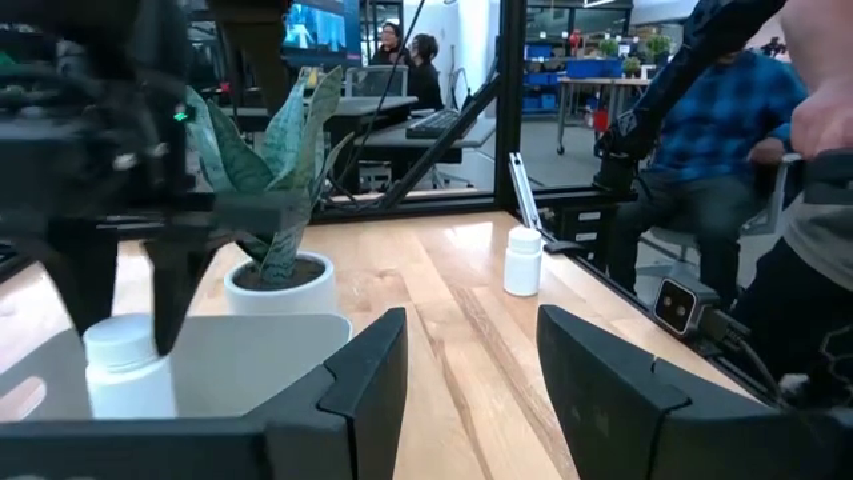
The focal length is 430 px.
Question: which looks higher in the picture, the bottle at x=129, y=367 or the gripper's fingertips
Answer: The gripper's fingertips

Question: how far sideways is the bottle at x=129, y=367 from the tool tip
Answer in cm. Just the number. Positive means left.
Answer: 18.2

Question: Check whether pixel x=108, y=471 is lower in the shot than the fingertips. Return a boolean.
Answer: True

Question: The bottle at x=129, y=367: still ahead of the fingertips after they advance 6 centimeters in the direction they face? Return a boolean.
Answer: True

